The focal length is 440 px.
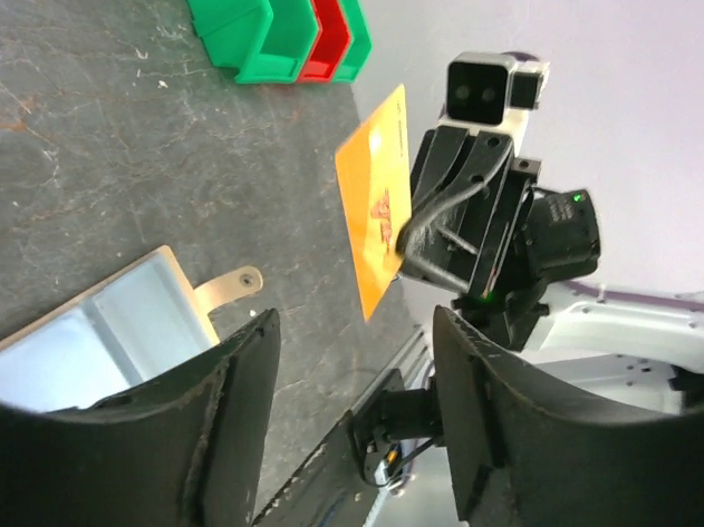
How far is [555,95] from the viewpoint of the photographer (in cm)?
73.1

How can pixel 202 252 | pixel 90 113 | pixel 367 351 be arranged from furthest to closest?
pixel 367 351, pixel 202 252, pixel 90 113

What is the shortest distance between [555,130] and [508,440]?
0.783 m

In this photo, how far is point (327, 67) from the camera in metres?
0.587

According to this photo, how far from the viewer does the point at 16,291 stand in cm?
22.2

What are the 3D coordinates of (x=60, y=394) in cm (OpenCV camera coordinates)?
(-14.9, 6.7, 22.4)

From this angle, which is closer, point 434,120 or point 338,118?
point 338,118

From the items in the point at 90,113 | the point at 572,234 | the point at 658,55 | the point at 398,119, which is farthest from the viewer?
the point at 658,55

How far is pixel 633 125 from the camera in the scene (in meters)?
0.698

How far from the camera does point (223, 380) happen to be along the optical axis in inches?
3.48

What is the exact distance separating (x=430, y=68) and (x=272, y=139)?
1.431 feet

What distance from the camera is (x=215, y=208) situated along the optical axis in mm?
378

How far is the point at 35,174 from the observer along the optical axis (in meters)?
0.243

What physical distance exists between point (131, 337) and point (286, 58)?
1.114 feet

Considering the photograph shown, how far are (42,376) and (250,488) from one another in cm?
17.0

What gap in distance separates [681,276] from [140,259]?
0.810 metres

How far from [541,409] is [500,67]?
0.876 ft

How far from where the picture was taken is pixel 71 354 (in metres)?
0.233

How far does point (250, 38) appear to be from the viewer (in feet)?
1.282

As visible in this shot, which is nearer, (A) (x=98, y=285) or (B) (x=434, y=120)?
(A) (x=98, y=285)

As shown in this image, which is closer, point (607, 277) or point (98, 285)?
point (98, 285)

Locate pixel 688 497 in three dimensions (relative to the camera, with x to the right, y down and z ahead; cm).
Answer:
(3.0, 2.1, 3.8)

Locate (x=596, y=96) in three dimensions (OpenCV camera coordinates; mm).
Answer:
(405, -278, 710)
